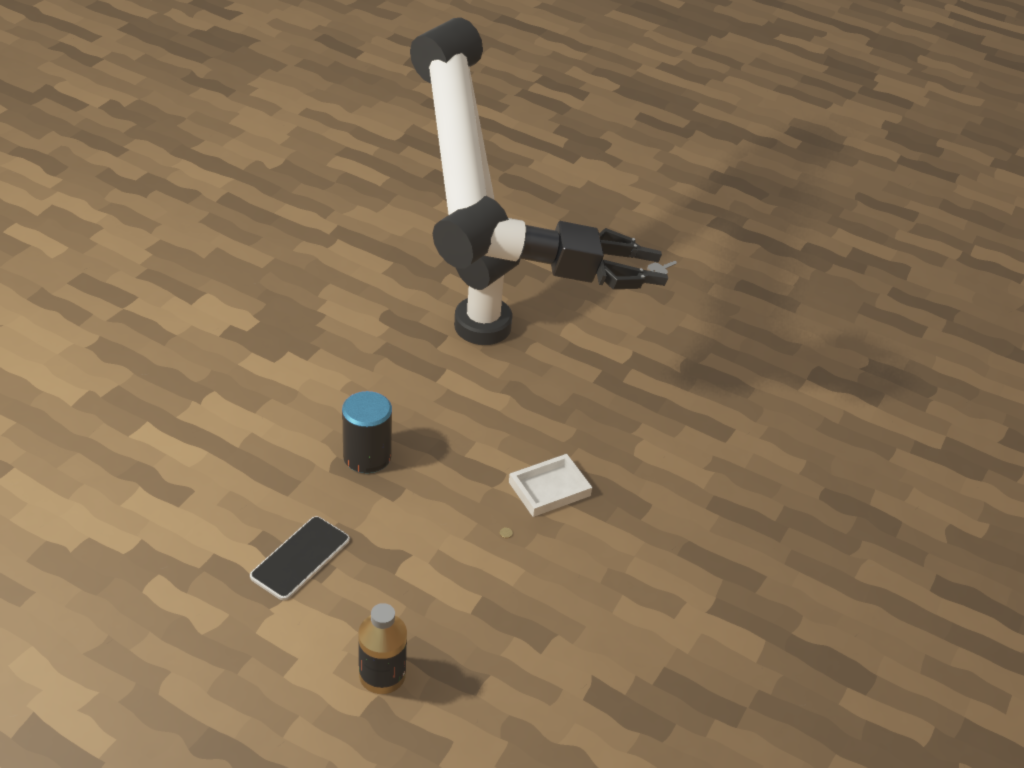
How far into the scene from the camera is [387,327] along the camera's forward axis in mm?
2270

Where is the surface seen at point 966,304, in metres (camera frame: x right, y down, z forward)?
(0.832, -0.146, 2.432)

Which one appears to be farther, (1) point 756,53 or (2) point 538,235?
(1) point 756,53

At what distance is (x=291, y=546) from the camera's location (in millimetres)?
1901

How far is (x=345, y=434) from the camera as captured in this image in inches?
78.09

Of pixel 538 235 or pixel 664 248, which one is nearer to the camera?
pixel 538 235

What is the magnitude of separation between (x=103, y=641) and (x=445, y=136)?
842 millimetres

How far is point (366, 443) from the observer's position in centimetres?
197.4

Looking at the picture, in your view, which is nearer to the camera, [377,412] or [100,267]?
[377,412]

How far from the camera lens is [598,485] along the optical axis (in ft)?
6.695

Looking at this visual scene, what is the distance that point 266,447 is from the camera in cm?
204.8

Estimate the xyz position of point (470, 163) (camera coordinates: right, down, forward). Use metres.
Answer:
(-0.059, -0.312, 1.880)

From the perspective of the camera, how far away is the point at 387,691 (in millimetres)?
1742

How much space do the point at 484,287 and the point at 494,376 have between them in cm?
15.1

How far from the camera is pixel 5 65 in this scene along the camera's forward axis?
9.120 ft

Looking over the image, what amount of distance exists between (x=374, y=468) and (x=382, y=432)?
0.240 ft

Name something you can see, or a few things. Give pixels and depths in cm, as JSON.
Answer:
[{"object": "tray", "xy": [550, 485], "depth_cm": 202.9}, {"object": "phone", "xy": [299, 558], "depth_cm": 188.6}]

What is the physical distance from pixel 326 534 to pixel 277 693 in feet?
0.877
